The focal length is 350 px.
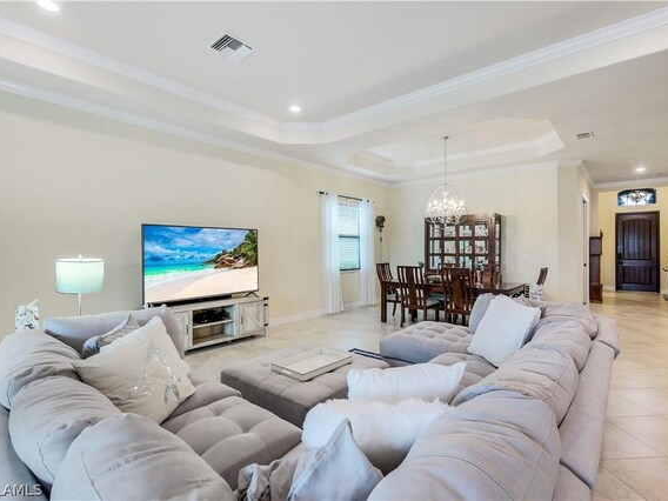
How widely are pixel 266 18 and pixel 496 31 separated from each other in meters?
1.81

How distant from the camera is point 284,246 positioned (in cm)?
574

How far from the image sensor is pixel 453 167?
691 centimetres

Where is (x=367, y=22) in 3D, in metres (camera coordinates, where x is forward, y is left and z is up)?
(2.72, -0.26, 1.75)

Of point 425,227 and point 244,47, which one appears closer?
point 244,47

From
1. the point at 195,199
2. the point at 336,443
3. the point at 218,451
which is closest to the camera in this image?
the point at 336,443

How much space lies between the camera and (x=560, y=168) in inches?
237

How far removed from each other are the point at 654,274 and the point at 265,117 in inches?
432

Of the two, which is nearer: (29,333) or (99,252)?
(29,333)

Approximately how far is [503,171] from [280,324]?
492 cm

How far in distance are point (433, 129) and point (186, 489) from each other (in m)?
4.33

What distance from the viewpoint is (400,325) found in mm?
5465

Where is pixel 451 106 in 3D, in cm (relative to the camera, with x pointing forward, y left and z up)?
(364, -121, 149)

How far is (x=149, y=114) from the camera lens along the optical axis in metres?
3.91

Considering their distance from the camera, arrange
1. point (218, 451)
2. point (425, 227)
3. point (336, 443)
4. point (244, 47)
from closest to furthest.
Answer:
point (336, 443), point (218, 451), point (244, 47), point (425, 227)

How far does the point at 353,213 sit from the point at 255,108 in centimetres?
332

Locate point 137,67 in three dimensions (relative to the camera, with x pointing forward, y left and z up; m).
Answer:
(3.41, 1.90, 1.76)

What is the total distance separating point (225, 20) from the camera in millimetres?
2696

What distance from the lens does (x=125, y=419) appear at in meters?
0.80

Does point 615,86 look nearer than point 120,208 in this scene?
Yes

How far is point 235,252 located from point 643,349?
515cm

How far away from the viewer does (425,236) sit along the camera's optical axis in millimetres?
7353

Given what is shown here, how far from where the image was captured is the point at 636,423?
2464 mm
